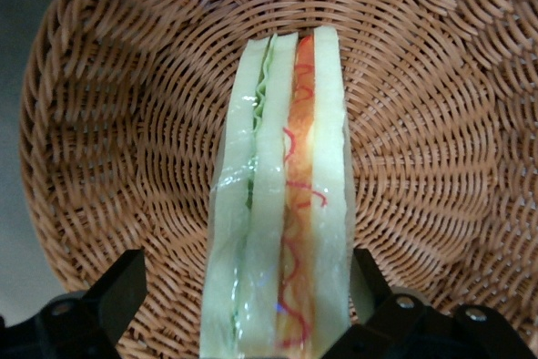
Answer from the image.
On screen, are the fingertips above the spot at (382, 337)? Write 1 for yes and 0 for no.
1.

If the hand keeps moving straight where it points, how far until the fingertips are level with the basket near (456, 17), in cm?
3.0 centimetres from the fingertips.

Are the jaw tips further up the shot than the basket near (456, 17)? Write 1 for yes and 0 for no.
0.

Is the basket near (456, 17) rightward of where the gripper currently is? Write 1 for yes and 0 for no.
1

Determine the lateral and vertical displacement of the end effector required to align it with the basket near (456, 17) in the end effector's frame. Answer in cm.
The gripper should go 9.4 centimetres right and 11.2 centimetres up.

